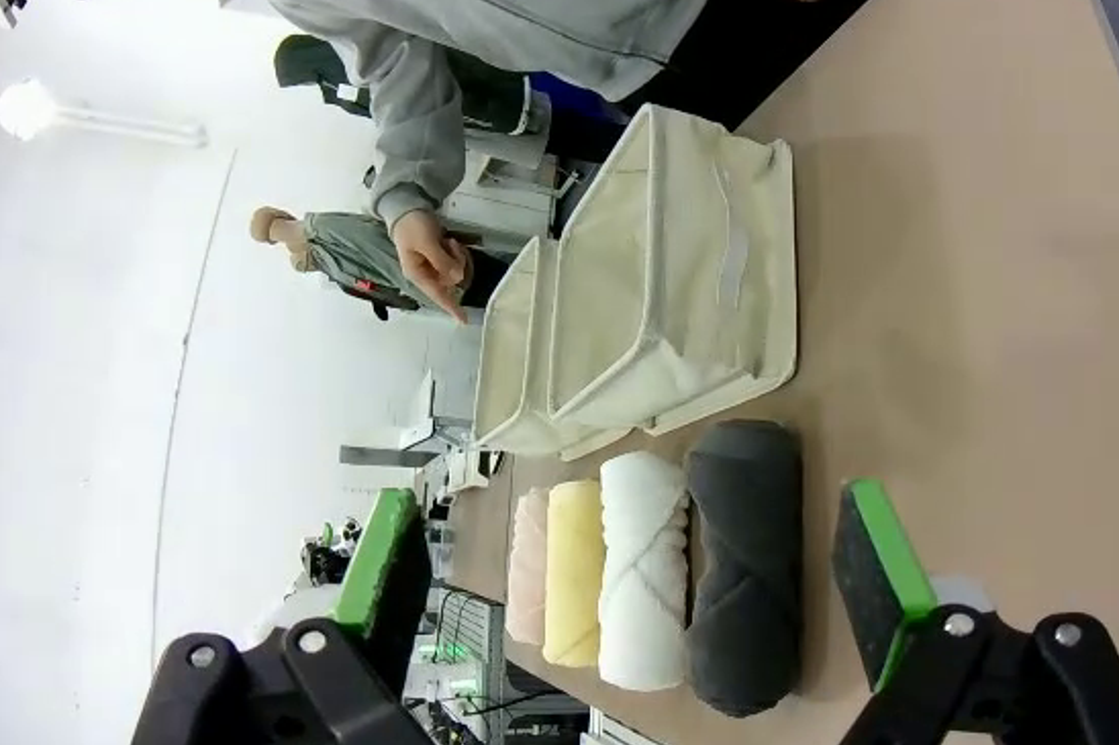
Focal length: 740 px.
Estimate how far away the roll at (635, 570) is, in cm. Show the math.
Actual span ≈ 7.3 cm
Edge pixels: (605, 570), (687, 572)
Span in pixels = √((687 − 605)² + (572 − 570)²) = 82 px
Distance = focal length × actual span / span in pixels = 740 × 7.3 / 82 = 65.9 cm
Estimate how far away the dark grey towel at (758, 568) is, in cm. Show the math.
Actual span ≈ 6.5 cm
Edge pixels: (707, 568), (799, 568)
Span in pixels = 799 − 707 = 92 px
Distance = focal length × actual span / span in pixels = 740 × 6.5 / 92 = 52.3 cm
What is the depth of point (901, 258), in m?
0.473
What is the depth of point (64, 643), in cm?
336.7
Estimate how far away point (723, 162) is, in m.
0.599
